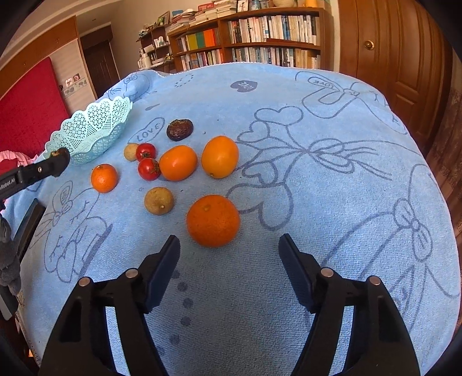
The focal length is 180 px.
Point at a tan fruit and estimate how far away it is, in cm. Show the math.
Pixel: (159, 200)
Edges: (159, 186), (159, 215)
Span in the image = 215 − 186 = 29 px
Real span ≈ 2.6 cm
Distance = focal length × real span ÷ span in the image = 180 × 2.6 ÷ 29 = 16.1 cm
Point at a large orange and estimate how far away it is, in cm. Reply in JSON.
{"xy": [213, 220], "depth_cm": 11.9}
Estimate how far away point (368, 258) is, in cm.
10.3
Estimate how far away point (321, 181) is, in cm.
16.2
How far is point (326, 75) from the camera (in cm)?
35.0
